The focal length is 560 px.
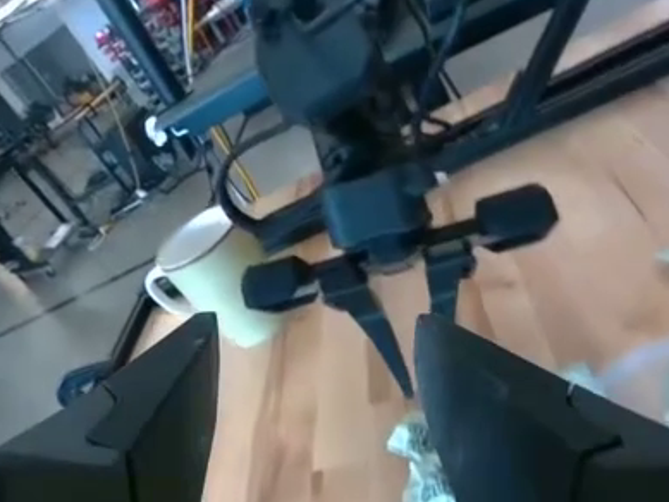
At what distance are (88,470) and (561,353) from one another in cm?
36.4

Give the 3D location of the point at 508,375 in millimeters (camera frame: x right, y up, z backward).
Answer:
(24, -17, -82)

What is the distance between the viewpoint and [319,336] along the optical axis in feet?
1.653

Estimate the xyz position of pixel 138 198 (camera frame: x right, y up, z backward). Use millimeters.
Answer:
(-1498, 401, -4102)

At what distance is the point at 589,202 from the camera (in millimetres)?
467

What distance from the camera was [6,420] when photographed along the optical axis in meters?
2.492

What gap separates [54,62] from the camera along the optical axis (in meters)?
3.855

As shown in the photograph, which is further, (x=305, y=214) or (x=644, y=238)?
(x=305, y=214)

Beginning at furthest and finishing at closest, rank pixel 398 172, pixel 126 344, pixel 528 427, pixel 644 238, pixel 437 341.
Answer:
pixel 126 344 > pixel 644 238 > pixel 398 172 > pixel 437 341 > pixel 528 427

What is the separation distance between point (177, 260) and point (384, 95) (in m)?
0.263

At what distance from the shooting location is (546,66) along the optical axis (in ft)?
1.834

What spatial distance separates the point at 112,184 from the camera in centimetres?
421.6

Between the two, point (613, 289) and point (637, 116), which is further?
point (637, 116)

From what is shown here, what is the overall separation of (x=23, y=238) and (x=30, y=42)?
1434 millimetres

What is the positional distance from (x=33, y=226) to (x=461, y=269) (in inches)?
171.62

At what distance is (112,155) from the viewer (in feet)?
13.278

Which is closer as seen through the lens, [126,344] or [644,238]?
[644,238]

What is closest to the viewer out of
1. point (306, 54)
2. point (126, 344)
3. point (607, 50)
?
point (306, 54)

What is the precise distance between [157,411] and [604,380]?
1.085ft

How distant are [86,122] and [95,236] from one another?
87.0cm

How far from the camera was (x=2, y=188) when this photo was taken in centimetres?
363.2

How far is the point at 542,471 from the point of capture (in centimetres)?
6.9

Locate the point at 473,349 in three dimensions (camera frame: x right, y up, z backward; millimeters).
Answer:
(22, -16, -91)
